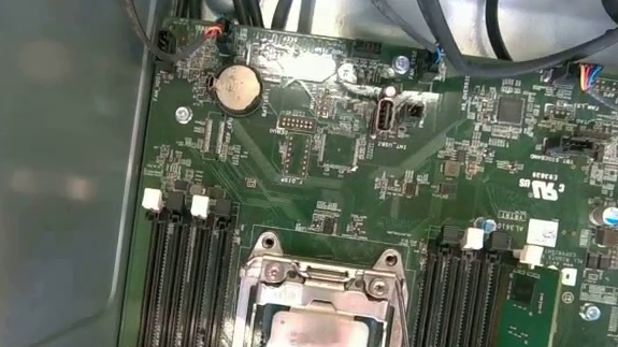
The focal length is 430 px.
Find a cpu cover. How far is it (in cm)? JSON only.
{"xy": [324, 279], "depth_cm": 18.8}
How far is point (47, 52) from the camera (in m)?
0.119
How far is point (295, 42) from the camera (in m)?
0.193
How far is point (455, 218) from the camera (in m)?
0.192
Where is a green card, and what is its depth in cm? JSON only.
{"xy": [522, 332], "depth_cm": 17.1}
